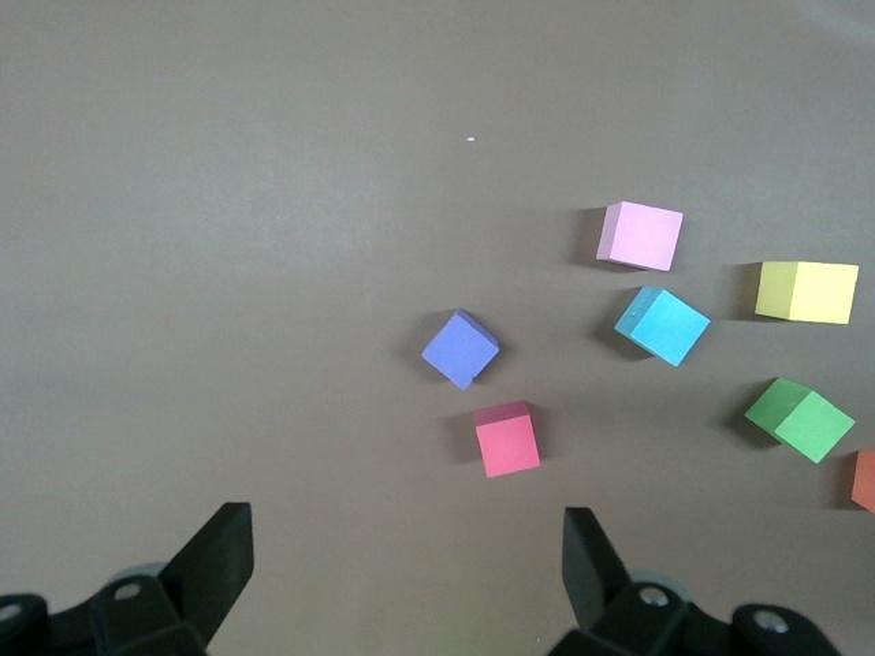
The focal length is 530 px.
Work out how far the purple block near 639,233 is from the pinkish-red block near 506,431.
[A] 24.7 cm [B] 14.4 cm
A
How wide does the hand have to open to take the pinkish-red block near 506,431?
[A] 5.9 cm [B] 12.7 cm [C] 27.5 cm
A
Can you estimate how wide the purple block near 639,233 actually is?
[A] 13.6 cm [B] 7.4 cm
B
